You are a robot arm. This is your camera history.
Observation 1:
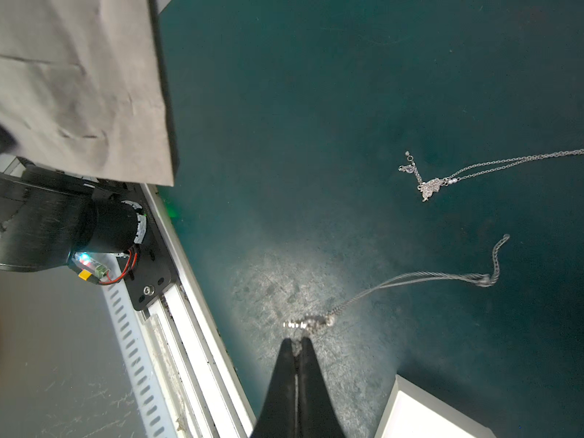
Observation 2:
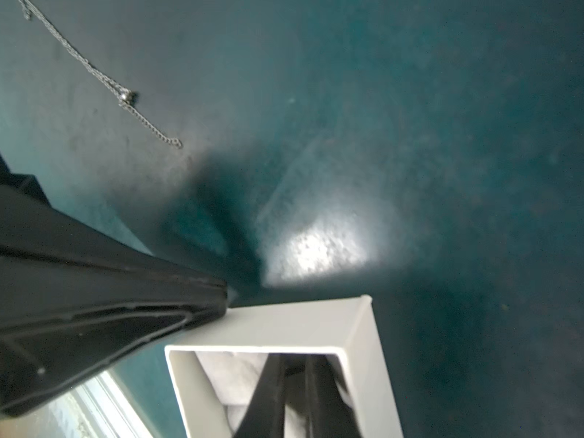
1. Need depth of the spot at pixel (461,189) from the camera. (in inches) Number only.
2.8
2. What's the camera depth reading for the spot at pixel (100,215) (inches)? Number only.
6.4
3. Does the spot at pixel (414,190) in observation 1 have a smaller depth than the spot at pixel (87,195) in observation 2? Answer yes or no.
No.
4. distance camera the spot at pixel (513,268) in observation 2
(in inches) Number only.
2.7
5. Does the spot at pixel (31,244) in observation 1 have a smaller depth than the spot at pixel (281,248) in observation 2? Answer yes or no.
No.
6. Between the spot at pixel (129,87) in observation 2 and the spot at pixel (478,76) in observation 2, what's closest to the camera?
spot at pixel (478,76) in observation 2
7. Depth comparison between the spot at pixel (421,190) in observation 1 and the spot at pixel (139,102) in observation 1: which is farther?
spot at pixel (421,190) in observation 1
